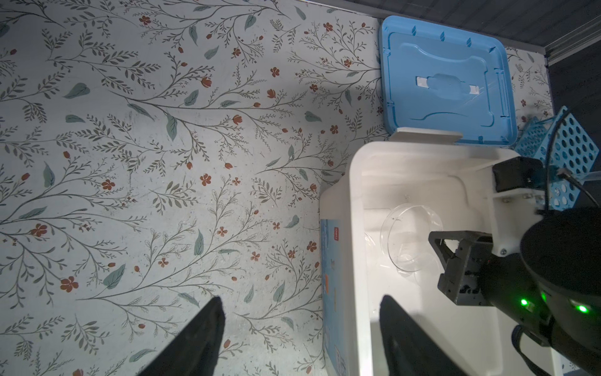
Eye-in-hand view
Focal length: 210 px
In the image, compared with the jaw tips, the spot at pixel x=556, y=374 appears lower.
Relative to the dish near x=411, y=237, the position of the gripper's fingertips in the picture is lower.
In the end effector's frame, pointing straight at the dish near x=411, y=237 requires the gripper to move down.
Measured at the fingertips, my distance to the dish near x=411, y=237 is 370 mm.
